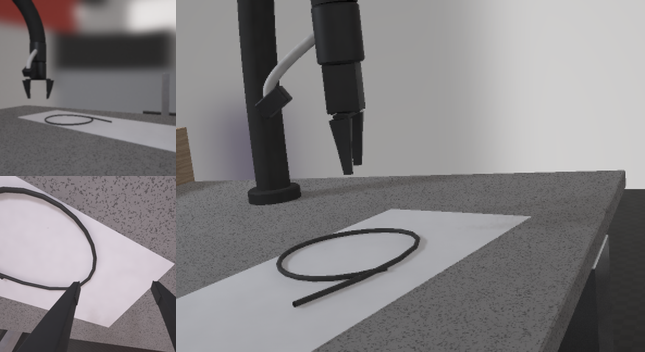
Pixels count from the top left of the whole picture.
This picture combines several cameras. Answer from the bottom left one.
What's the distance from my viewpoint to the spot at pixel column 143, row 301? A rough figure will do. Answer in a sentence.
The camera is 24 centimeters from the spot at pixel column 143, row 301.
Work out how far the spot at pixel column 155, row 183 is from the spot at pixel column 27, row 257. A rough figure will do. Tell me briefly.
Best guess: 21 centimeters.
Camera-to-spot at pixel column 155, row 183 range? A rough figure will do. Tell me briefly.
Around 13 centimeters.
What distance separates the spot at pixel column 27, row 257 from the camera? A rough figure will do. Tell me briefly.
Roughly 21 centimeters from the viewpoint.
Could you estimate how far the spot at pixel column 115, row 216 is from the camera? A rough figure will do. Tell me briefly.
16 centimeters or so.
From the camera's point of view, is the spot at pixel column 154, row 315 or the spot at pixel column 144, row 244 farther away? Answer in a sentence.
That's the spot at pixel column 154, row 315.
From the camera, how far is the spot at pixel column 13, row 177? A rough figure will do. Answer in a sentence.
It's 15 centimeters away.
How far is it from the spot at pixel column 144, row 244 over to the spot at pixel column 143, row 301? A rough figure will do. Tell me briefly.
Just about 13 centimeters.
